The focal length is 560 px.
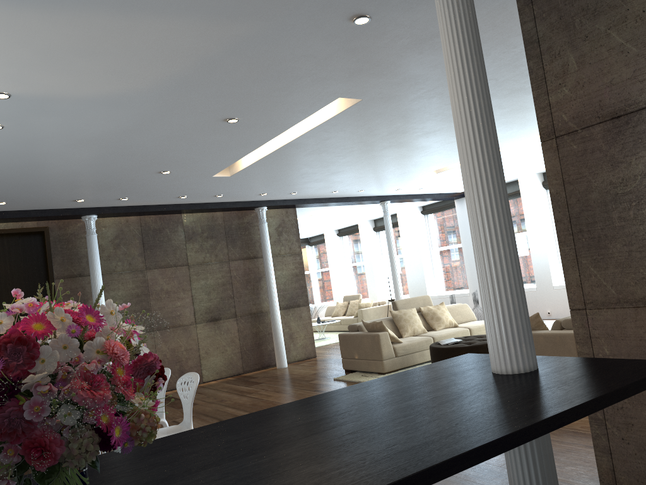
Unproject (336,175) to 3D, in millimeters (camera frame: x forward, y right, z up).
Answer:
(8686, 211, 1033)

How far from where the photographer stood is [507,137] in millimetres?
7655

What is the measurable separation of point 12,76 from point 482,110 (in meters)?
3.07

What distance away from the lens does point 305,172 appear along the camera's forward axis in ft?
26.4

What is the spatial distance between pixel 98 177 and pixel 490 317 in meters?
5.67

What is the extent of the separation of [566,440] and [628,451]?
1067mm

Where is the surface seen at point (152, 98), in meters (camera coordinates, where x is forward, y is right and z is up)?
(4.37, -1.33, 1.13)

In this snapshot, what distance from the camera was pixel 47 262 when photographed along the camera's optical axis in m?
8.39

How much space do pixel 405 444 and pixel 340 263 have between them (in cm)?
1627

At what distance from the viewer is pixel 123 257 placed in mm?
8984

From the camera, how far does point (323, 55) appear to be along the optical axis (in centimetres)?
403

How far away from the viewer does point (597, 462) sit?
10.6ft

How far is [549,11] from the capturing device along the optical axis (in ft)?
10.6

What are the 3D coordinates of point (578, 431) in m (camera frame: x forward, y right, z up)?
(4.24, 1.94, -1.43)

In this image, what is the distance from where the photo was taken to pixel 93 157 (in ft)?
19.0

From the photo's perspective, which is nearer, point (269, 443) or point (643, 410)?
point (269, 443)

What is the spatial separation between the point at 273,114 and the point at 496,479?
3.53 m

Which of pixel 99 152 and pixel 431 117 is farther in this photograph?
pixel 431 117

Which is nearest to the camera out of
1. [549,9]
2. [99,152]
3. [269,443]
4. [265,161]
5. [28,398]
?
[28,398]

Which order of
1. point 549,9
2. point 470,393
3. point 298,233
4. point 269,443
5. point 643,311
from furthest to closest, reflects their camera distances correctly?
point 298,233
point 549,9
point 643,311
point 470,393
point 269,443

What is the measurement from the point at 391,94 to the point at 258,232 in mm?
5683

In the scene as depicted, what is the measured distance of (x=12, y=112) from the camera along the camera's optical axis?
168 inches

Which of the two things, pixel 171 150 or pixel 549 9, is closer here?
pixel 549 9
